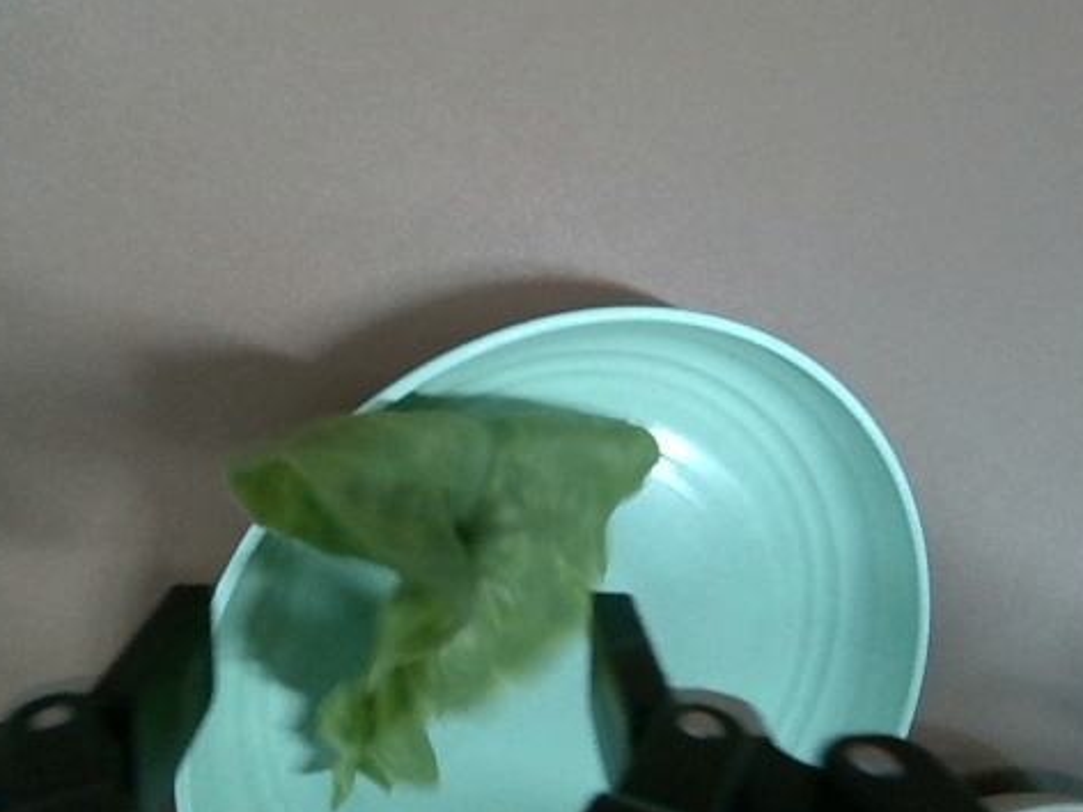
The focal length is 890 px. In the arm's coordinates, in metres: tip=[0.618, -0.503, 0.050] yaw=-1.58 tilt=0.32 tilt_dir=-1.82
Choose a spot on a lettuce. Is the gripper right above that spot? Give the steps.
Lettuce: pixel (450, 537)
Going straight down, the gripper lands at: (393, 638)
Offset right in the image ≈ 0.012 m
Offset up in the image ≈ 0.018 m
Image right, in the arm's axes = (cos(yaw), sin(yaw)) = (cos(-1.58), sin(-1.58)) = (-0.009, -1.000)
Image up, in the arm's axes = (-sin(yaw), cos(yaw)) = (1.000, -0.009)
Move = offset right · image right + offset up · image up = 0.012 · (-0.009, -1.000) + 0.018 · (1.000, -0.009) = (0.018, -0.012) m
New position = tip + move = (0.618, -0.503) + (0.018, -0.012) = (0.636, -0.515) m
Distance to move = √(0.018² + (-0.012)²) = 0.022 m
Lined up (within 0.02 m)? 0.022 ≥ 0.02, so no
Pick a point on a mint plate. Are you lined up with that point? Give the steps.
Mint plate: pixel (797, 537)
Going straight down, the gripper lands at: (393, 638)
Offset right in the image ≈ 0.116 m
Offset up in the image ≈ -0.009 m (measured in the arm's xy plane; from this camera angle, the point appears above the landing spot)
Image right, in the arm's axes = (cos(yaw), sin(yaw)) = (cos(-1.58), sin(-1.58)) = (-0.009, -1.000)
Image up, in the arm's axes = (-sin(yaw), cos(yaw)) = (1.000, -0.009)
Move = offset right · image right + offset up · image up = 0.116 · (-0.009, -1.000) + (-0.009) · (1.000, -0.009) = (-0.010, -0.116) m
New position = tip + move = (0.618, -0.503) + (-0.010, -0.116) = (0.608, -0.619) m
Distance to move = √((-0.010)² + (-0.116)²) = 0.116 m
Lined up (within 0.02 m)? 0.116 ≥ 0.02, so no
